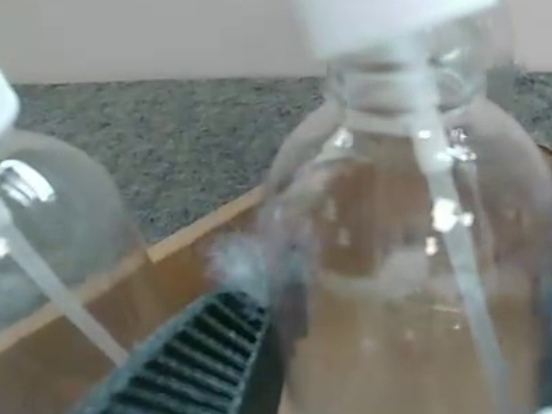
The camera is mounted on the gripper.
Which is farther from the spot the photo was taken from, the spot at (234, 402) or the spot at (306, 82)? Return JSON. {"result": "spot at (306, 82)"}
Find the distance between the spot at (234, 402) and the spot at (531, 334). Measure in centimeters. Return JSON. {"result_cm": 4.6}
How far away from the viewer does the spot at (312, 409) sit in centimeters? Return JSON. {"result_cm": 11.1}
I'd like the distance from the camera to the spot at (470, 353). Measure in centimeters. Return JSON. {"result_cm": 9.5}
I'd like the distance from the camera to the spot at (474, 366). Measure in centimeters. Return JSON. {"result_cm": 9.6}
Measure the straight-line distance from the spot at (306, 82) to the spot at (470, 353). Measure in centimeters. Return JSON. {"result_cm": 23.5}
